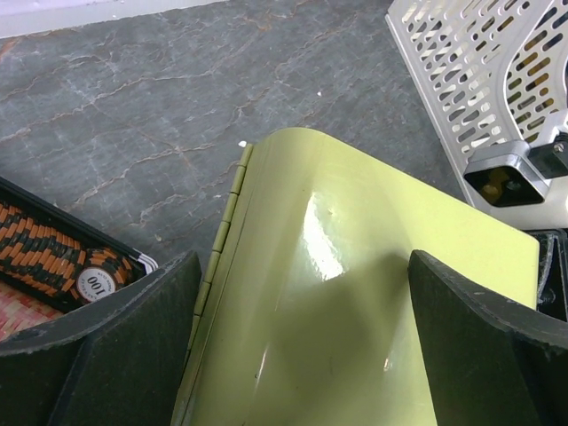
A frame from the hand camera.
Which of point <211, 280> and point <536, 180> is at the greater distance from the camera? Point <536, 180>.
What's the depth of point <74, 327> in this frame, in cm? Approx. 8.1 centimeters.
Which of point <71, 399> and point <264, 284> is the camera farther from? Point <264, 284>.
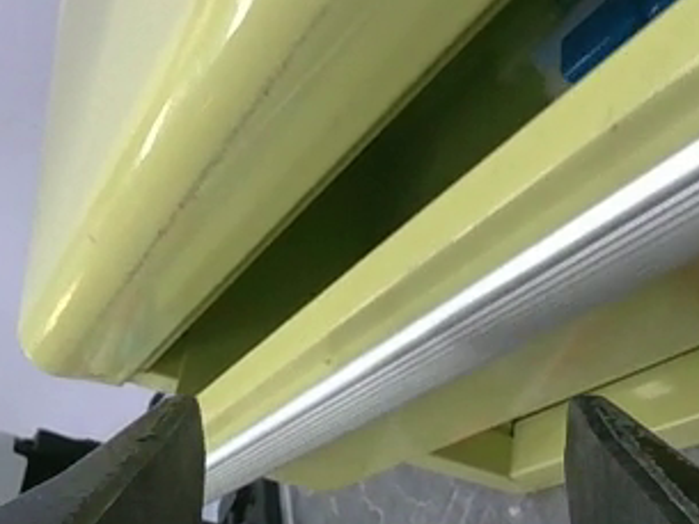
Which of point <140, 159> and point <693, 10> is at the greater distance from the camera? Point <140, 159>.
What's the depth of point <489, 344> in this frame, in cm? Approx. 14.8 centimeters.
Which of point <454, 298> and point <120, 202> is the camera farther from? Point <120, 202>.
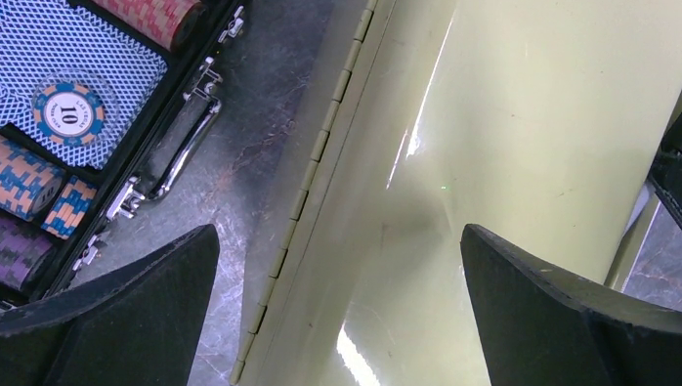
Which of point <131, 73> and point <349, 68> is at the greater distance from the camera? Point <131, 73>.
What's the depth of point <40, 85> in this frame, in cm? Approx. 26.9 centimeters.
Which of point <632, 174> and point <9, 288> is the camera farther from? Point <9, 288>.
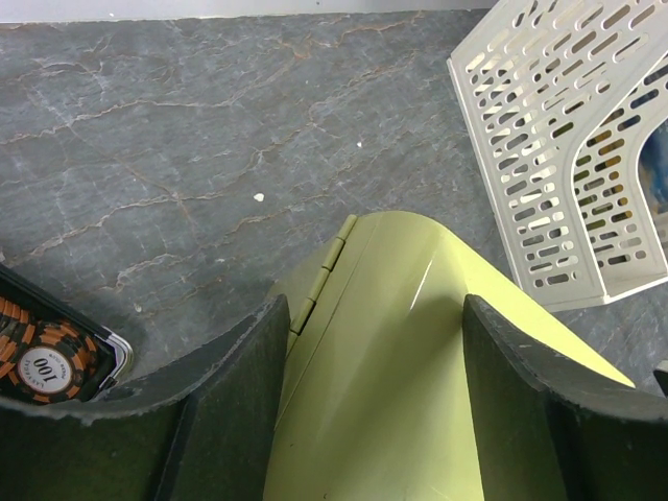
Which of point <301, 414> and point <188, 73> is at the greater distance from the camera? Point <188, 73>.
What's the depth of point <121, 137> in this frame, in cm? Approx. 32.2 centimeters.
